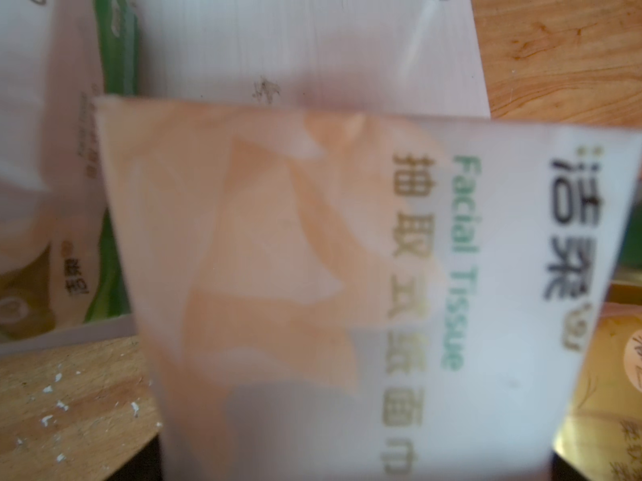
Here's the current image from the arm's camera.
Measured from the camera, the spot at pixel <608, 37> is 24 cm away.
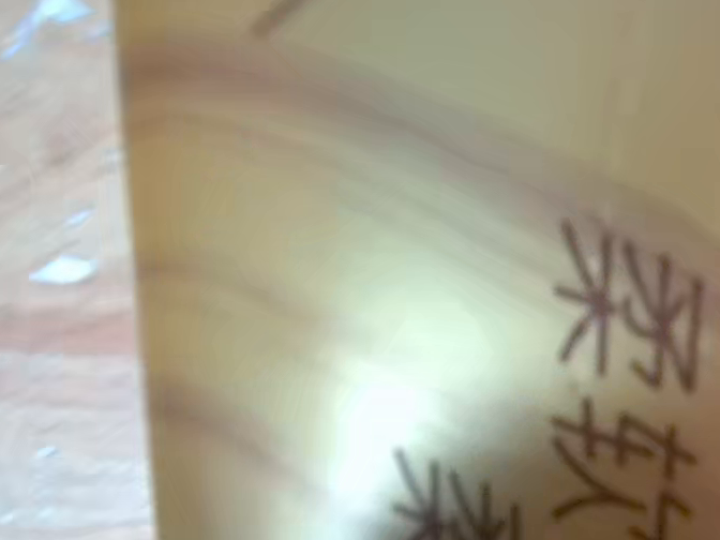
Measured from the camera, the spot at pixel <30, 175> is 17 cm away.
